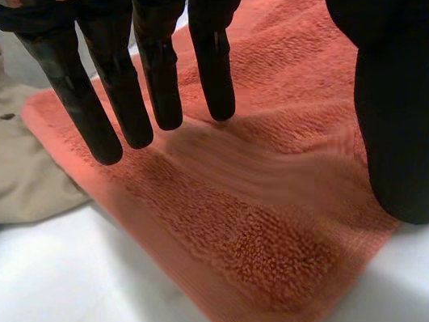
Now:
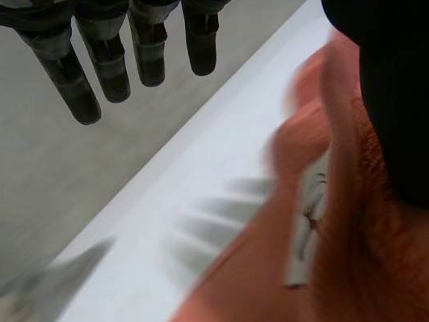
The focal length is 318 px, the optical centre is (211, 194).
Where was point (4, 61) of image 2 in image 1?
out of view
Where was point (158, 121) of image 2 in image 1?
out of view
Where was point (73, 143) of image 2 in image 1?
out of view
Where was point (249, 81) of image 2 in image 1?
out of view
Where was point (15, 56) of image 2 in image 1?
out of view
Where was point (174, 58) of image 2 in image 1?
out of view
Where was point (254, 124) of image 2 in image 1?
out of view
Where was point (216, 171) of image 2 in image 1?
out of view
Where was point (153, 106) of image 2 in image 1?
out of view
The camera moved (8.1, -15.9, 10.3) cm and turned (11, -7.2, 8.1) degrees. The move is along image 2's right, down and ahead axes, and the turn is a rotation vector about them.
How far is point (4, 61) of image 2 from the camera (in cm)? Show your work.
Match in image 1: out of view, so can't triangulate
Depth by eye ≈ 49.4 cm
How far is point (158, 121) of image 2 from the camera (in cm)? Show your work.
Match in image 1: out of view, so can't triangulate
Depth by eye ≈ 61.6 cm
